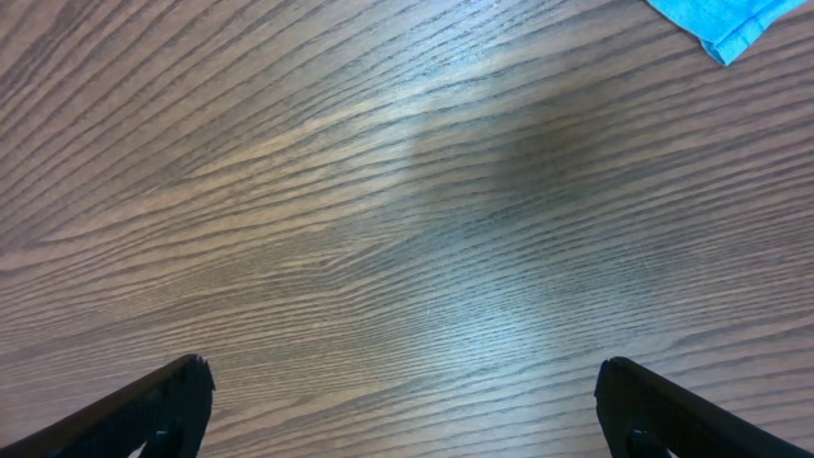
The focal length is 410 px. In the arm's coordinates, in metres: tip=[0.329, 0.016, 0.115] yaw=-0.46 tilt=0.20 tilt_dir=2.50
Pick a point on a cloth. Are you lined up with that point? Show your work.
Cloth: at (728, 23)
Spot straight below the gripper: (454, 203)
Offset right in the image ≈ 0.098 m
Offset up in the image ≈ 0.081 m
Image right, in the arm's axes = (cos(yaw), sin(yaw)) = (cos(-0.46), sin(-0.46)) = (0.896, -0.444)
Image up, in the arm's axes = (-sin(yaw), cos(yaw)) = (0.444, 0.896)
Move = offset right × image right + offset up × image up = 0.098 × (0.896, -0.444) + 0.081 × (0.444, 0.896) = (0.124, 0.029) m
New position = tip + move = (0.329, 0.016) + (0.124, 0.029) = (0.453, 0.045) m
Length of the move = √(0.124² + 0.029²) = 0.127 m
Lined up (within 0.02 m)? 0.127 ≥ 0.02, so no
